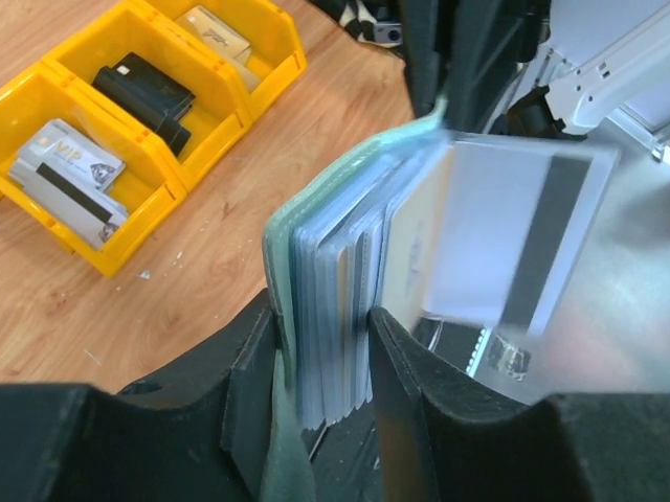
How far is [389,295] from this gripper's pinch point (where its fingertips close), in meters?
0.02

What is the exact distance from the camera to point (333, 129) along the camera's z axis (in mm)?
604

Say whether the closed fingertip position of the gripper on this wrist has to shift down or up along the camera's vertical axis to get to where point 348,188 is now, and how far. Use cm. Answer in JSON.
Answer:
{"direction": "up", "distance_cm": 3.9}

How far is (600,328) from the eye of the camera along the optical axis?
637mm

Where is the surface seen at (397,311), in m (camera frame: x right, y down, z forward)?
(0.023, 0.022, 0.168)

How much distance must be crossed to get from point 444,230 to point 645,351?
2.065 ft

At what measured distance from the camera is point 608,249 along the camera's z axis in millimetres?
694

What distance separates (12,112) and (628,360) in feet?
2.65

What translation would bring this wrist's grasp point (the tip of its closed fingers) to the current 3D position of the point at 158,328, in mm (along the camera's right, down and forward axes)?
(-177, 60, 308)

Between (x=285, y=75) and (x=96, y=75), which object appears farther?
(x=285, y=75)

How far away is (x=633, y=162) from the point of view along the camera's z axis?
78.1 centimetres

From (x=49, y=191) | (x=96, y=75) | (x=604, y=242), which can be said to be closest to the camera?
(x=49, y=191)

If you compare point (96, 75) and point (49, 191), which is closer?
point (49, 191)

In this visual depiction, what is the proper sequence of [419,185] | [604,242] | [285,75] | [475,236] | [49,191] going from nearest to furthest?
[419,185] < [475,236] < [49,191] < [285,75] < [604,242]

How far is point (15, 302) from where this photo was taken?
0.42 m

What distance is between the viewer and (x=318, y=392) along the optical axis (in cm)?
14.3

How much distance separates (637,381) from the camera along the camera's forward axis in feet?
2.07

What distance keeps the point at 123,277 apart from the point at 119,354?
0.08m

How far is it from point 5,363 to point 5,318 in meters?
0.04

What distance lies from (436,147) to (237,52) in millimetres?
499

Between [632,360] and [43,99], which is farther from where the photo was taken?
[632,360]

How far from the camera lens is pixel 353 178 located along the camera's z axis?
140 millimetres

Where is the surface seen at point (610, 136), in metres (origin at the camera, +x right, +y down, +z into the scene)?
(0.476, -0.198, 0.784)

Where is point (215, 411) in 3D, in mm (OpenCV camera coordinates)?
(-17, 23, 63)

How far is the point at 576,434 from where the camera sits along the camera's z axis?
0.03 metres

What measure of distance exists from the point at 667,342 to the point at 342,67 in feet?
2.05

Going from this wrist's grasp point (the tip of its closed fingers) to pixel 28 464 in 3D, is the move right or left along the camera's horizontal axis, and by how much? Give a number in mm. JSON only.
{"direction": "left", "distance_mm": 18}
